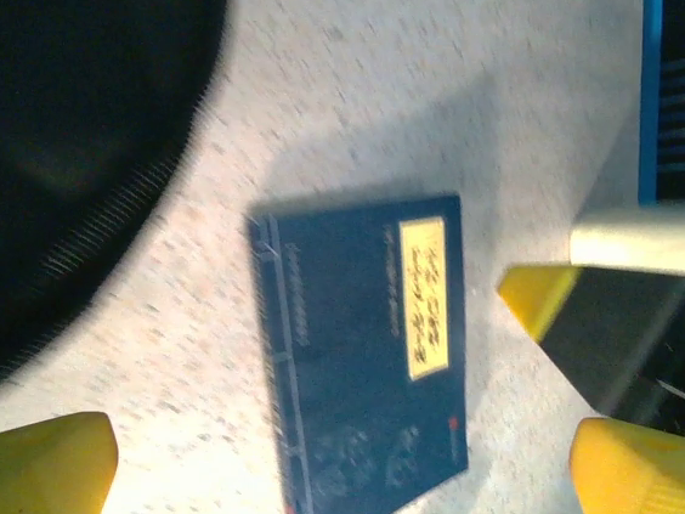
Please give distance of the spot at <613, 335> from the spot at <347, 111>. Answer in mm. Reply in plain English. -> roughly 165 mm
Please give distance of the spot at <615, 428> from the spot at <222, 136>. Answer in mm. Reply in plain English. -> roughly 183 mm
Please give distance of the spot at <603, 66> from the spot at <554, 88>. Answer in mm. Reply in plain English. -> roughly 93 mm
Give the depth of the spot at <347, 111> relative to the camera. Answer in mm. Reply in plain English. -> 253 mm or so.
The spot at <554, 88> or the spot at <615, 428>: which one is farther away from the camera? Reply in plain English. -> That's the spot at <554, 88>.
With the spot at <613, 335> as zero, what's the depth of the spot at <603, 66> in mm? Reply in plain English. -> Approximately 260 mm.
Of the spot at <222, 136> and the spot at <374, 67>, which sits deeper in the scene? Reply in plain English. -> The spot at <374, 67> is more distant.
